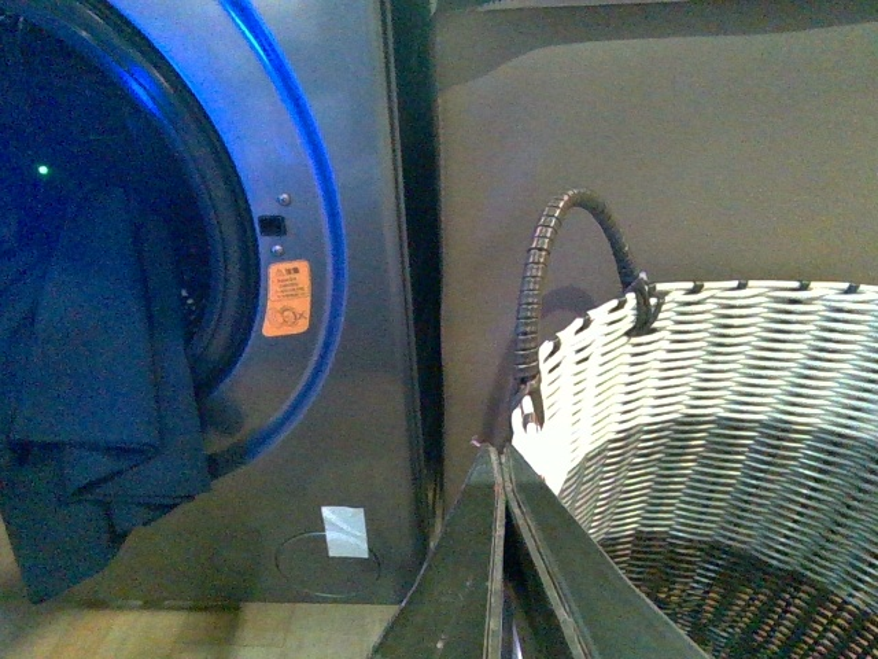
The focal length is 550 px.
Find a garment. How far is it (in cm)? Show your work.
Location: (102, 453)
Edge pixels: (62, 228), (114, 553)
Span in the image = √((114 - 62)² + (553 - 228)²) = 329 px
Real span ≈ 28.2 cm
Depth = focal length · real span / span in the image = 550 · 28.2 / 329 = 47.1 cm
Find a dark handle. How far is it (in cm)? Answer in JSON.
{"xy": [583, 199], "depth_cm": 30.4}
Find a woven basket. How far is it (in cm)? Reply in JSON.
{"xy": [696, 418], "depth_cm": 45.0}
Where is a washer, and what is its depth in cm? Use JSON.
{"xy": [266, 102], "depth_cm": 34.7}
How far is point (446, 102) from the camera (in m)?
0.363
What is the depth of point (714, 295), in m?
0.382
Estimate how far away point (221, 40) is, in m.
0.328
